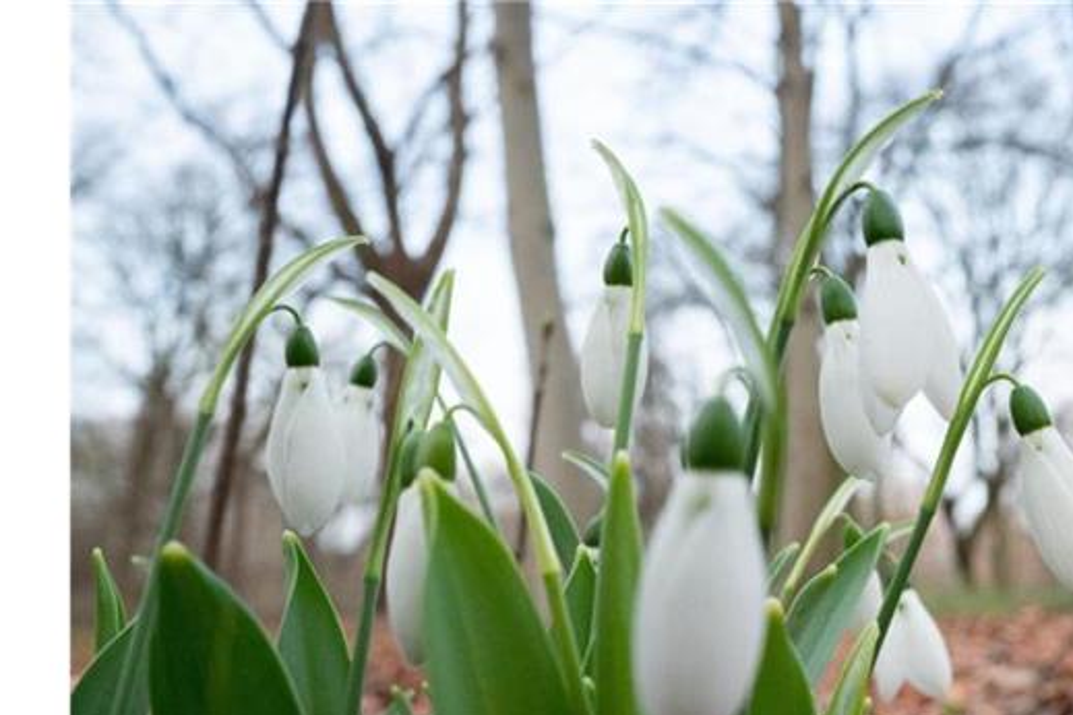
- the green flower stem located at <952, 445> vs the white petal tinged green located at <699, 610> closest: the white petal tinged green
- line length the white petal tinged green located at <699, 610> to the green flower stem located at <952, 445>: 5.8 centimetres
